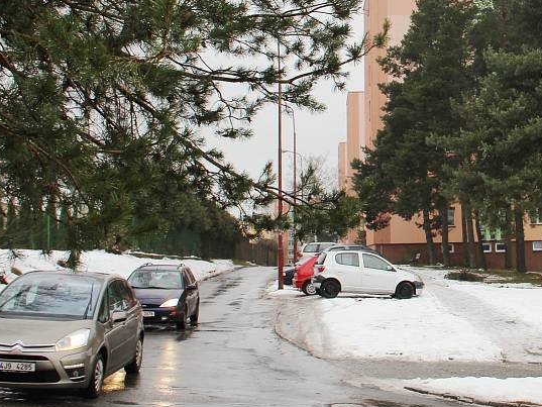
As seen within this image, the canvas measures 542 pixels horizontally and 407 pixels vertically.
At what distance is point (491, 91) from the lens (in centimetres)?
3247

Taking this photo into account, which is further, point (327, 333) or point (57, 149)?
point (327, 333)

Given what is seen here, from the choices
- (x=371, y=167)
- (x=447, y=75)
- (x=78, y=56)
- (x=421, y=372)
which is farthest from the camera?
(x=371, y=167)

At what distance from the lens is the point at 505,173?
105ft

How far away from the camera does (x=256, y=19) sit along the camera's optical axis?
8.35 meters

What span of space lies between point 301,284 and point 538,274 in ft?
53.0

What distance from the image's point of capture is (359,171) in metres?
59.5

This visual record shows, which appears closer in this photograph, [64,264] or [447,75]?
[64,264]

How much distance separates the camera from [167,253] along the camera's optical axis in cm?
5000

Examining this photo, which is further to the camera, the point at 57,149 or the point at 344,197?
the point at 344,197

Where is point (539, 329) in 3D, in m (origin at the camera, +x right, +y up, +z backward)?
(6.23, -2.93, -19.26)

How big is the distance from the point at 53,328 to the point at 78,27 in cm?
542

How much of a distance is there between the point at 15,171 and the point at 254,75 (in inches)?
113

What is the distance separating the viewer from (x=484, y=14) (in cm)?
4654

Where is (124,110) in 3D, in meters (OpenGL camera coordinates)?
(-1.29, 0.82, -7.46)

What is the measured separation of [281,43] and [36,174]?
3233mm

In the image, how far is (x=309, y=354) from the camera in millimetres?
17072

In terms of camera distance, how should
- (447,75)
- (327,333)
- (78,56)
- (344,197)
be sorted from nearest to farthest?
(78,56), (344,197), (327,333), (447,75)

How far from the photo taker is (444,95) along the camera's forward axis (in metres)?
46.6

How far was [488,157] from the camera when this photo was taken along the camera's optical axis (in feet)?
106

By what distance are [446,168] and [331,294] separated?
14546mm

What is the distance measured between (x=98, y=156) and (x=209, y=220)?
85.0 inches

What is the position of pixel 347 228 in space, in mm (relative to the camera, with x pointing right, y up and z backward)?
(695, -228, -7571)
